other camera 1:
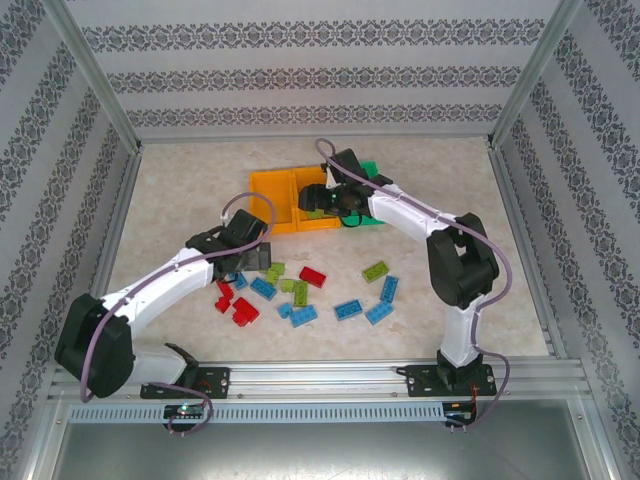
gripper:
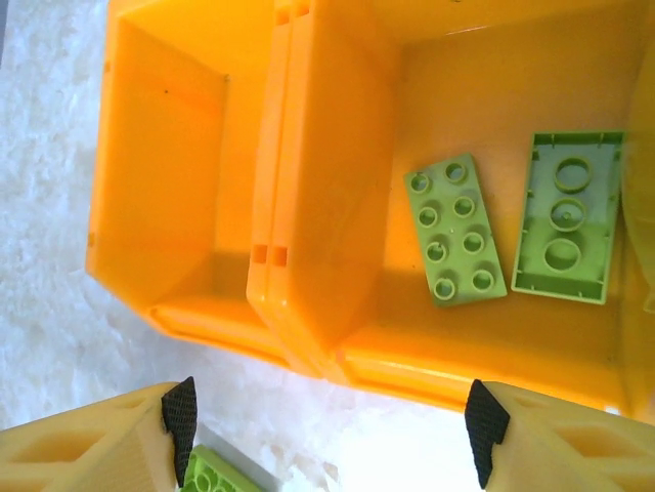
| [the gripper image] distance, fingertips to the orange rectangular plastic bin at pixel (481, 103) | 15.4 cm |
